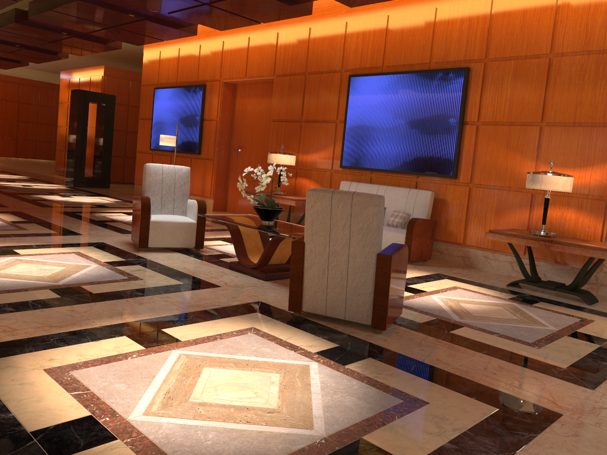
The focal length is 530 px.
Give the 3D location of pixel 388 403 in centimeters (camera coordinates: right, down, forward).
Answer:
(41, 96, 255)

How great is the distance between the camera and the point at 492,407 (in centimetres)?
262

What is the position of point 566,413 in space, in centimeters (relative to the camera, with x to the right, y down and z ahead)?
(132, 104, 263)

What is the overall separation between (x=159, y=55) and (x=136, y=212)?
7307mm

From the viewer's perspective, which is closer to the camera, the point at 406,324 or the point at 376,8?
the point at 406,324

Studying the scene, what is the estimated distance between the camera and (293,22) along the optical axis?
9.15 metres

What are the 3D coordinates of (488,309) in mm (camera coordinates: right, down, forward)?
(1639, 912, 4648)

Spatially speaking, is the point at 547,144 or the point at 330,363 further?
the point at 547,144

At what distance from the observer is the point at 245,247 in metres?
5.38

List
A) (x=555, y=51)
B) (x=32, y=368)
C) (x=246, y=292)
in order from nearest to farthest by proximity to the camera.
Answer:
1. (x=32, y=368)
2. (x=246, y=292)
3. (x=555, y=51)

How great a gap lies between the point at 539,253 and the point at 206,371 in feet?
15.7

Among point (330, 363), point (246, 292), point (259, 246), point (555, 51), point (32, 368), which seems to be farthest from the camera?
point (555, 51)

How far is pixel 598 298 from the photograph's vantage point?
5.59m

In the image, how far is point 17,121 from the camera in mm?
22904

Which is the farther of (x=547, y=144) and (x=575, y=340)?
(x=547, y=144)

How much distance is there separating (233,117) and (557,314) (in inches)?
303

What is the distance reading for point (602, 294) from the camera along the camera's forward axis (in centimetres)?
578

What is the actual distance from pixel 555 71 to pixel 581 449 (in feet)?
16.2

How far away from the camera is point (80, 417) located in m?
2.15

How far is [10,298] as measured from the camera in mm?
3645

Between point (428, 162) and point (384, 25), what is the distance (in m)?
2.24

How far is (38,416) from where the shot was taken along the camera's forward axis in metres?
2.12

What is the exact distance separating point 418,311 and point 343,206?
136 centimetres
